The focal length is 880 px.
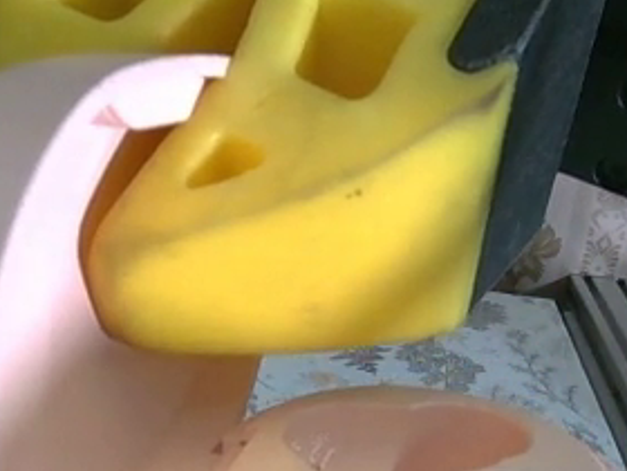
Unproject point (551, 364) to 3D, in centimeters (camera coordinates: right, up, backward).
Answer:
(16.3, -8.8, -58.3)

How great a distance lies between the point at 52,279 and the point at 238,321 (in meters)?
0.020

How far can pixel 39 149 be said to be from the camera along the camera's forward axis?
2.30 inches

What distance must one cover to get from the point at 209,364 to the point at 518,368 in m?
0.507

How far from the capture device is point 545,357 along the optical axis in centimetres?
59.3

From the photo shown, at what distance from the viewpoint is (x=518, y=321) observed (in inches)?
25.24

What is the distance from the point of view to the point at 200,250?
0.071 metres

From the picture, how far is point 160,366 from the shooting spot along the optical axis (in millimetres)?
85

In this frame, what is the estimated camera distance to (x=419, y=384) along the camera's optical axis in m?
0.544

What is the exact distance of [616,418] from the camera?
528mm

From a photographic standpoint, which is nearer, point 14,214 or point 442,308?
point 14,214

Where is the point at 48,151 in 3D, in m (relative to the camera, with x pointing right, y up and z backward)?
(-0.017, 0.005, -0.058)

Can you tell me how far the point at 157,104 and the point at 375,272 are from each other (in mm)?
25

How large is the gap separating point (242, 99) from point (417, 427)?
0.038 meters

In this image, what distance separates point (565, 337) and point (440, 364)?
11.5 centimetres

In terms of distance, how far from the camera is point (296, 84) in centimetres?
7.5

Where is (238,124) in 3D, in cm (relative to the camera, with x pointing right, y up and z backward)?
(-0.6, 0.9, -7.4)

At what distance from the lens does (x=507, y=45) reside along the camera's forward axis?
2.83 inches

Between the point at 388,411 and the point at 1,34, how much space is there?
5.2 cm
